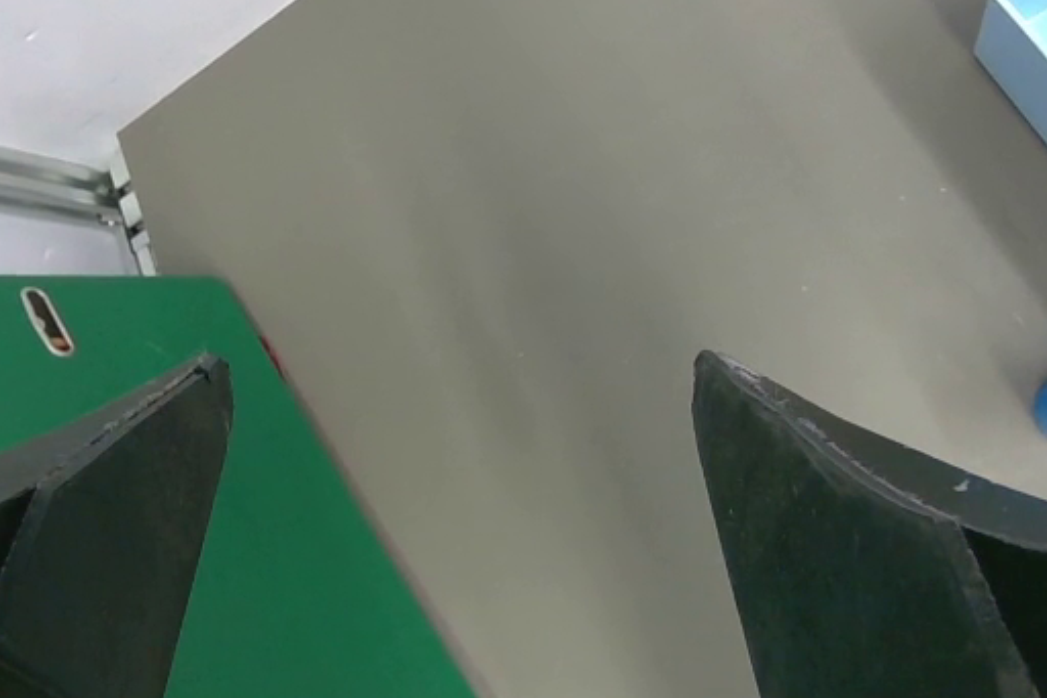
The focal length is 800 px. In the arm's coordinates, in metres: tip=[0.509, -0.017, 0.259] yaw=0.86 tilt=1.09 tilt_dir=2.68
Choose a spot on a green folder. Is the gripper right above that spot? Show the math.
Green folder: pixel (311, 658)
Where the gripper would land: (688, 392)
Offset right in the picture ≈ -0.141 m
Offset up in the picture ≈ -0.108 m
Picture right, in the arm's axes = (cos(yaw), sin(yaw)) = (cos(0.86), sin(0.86)) = (0.652, 0.758)
Picture up, in the arm's axes = (-sin(yaw), cos(yaw)) = (-0.758, 0.652)
Move = offset right · picture right + offset up · picture up = -0.141 · (0.652, 0.758) + (-0.108) · (-0.758, 0.652) = (-0.010, -0.177) m
New position = tip + move = (0.509, -0.017) + (-0.010, -0.177) = (0.499, -0.194) m
Length of the move = √((-0.010)² + (-0.177)²) = 0.177 m
Lined up (within 0.02 m)? 0.177 ≥ 0.02, so no
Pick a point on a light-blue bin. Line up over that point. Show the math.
Light-blue bin: pixel (1035, 46)
Where the gripper would land: (688, 392)
Offset right in the picture ≈ 0.132 m
Offset up in the picture ≈ 0.115 m
Picture right, in the arm's axes = (cos(yaw), sin(yaw)) = (cos(0.86), sin(0.86)) = (0.652, 0.758)
Picture up, in the arm's axes = (-sin(yaw), cos(yaw)) = (-0.758, 0.652)
Move = offset right · picture right + offset up · picture up = 0.132 · (0.652, 0.758) + 0.115 · (-0.758, 0.652) = (-0.001, 0.175) m
New position = tip + move = (0.509, -0.017) + (-0.001, 0.175) = (0.508, 0.158) m
Length of the move = √((-0.001)² + 0.175²) = 0.175 m
Already lined up (within 0.02 m)? 0.175 ≥ 0.02, so no
